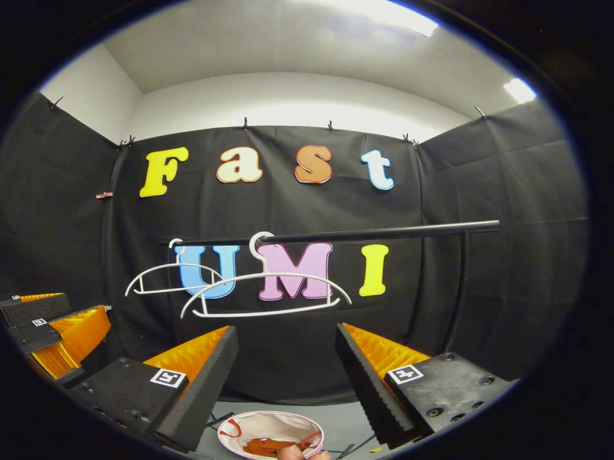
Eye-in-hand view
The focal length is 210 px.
The distance between the lens and the surface at (238, 325) is 80.9 cm.
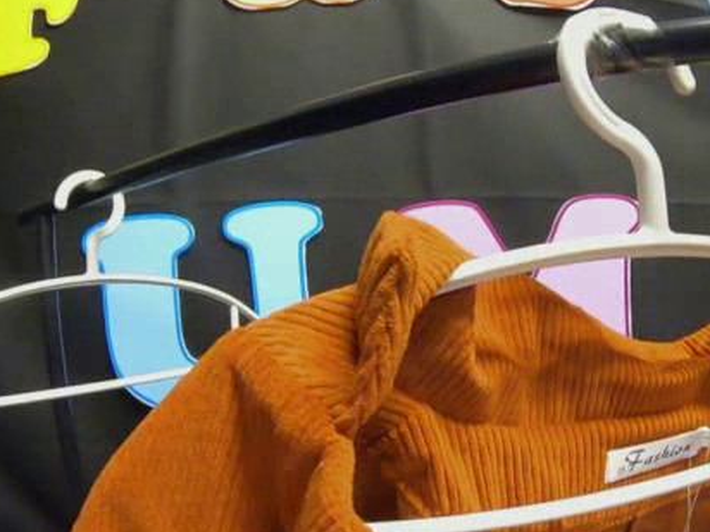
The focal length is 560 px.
The distance between the lens and the surface at (622, 135) is 16.2 cm.
